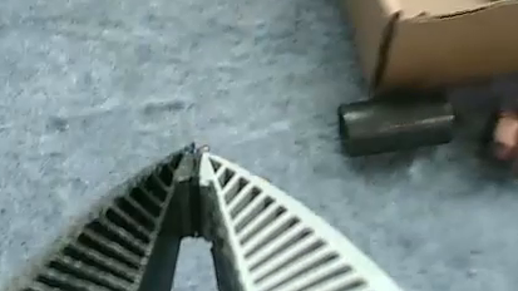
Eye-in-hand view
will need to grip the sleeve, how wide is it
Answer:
0.7 inches
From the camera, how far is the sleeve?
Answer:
7.2 inches
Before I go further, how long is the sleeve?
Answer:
1.5 inches
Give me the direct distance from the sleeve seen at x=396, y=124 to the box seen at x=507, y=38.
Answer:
1.7 inches
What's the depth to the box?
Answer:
7.1 inches
